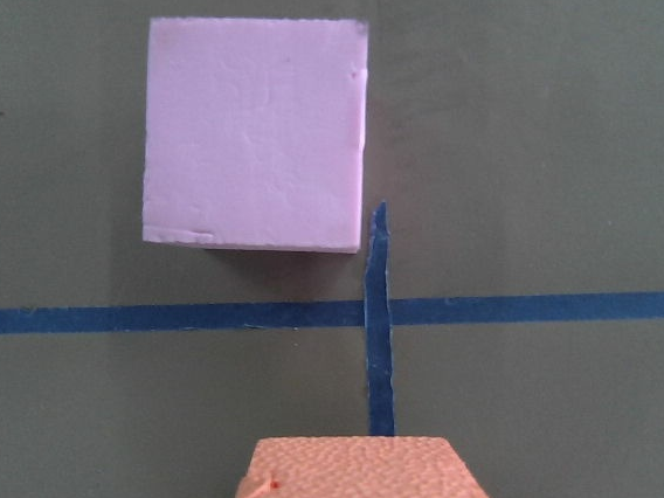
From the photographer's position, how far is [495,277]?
19.9 cm

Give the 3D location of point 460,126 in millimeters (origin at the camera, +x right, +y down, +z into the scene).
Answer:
(47, -45, 202)

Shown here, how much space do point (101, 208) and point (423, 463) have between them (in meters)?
0.15

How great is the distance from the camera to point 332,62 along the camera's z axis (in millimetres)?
144

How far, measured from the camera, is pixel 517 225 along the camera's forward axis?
0.20 metres

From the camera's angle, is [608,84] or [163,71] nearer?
[163,71]

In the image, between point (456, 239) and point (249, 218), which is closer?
point (249, 218)

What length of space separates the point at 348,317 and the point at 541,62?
0.12m

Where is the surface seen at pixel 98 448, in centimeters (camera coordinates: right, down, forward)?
(-8.6, 7.4, 19.7)

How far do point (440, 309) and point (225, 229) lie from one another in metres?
0.09

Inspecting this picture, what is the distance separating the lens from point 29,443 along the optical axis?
0.649ft

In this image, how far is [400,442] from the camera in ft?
0.47

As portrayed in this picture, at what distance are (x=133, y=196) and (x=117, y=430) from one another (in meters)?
0.09

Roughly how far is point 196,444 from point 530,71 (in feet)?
0.60

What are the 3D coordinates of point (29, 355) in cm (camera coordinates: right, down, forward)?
(-11.3, 4.0, 19.9)

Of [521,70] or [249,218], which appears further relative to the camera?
[521,70]

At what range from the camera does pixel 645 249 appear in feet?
0.65

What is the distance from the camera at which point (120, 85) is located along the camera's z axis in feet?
0.67

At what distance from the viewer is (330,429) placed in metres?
0.20

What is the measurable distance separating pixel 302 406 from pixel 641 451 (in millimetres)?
123

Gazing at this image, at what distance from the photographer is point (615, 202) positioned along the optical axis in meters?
0.20
